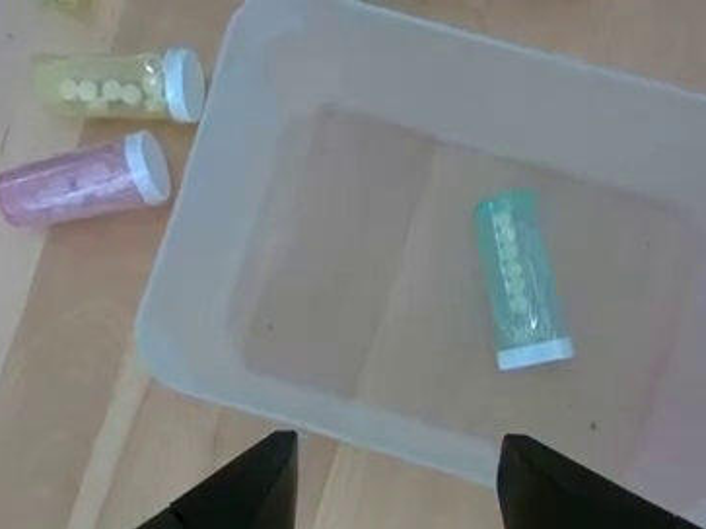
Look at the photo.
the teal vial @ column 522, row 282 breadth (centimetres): 2.2
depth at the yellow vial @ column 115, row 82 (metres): 0.246
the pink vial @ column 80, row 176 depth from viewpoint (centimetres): 24.0
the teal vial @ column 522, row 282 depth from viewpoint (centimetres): 22.5
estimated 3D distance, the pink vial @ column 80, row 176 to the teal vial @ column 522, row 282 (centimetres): 17.1
